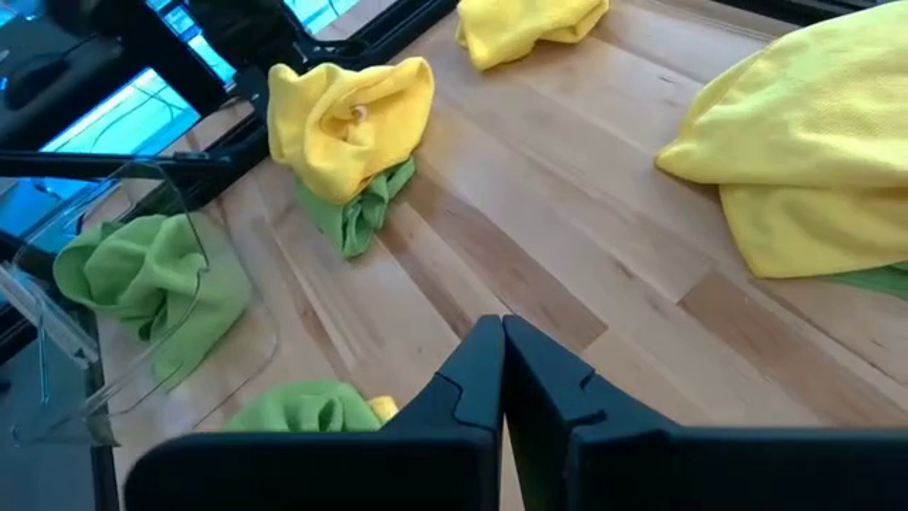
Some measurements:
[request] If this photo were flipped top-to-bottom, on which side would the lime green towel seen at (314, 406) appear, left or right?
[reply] Left.
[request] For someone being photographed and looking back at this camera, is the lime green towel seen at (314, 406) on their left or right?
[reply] Right.
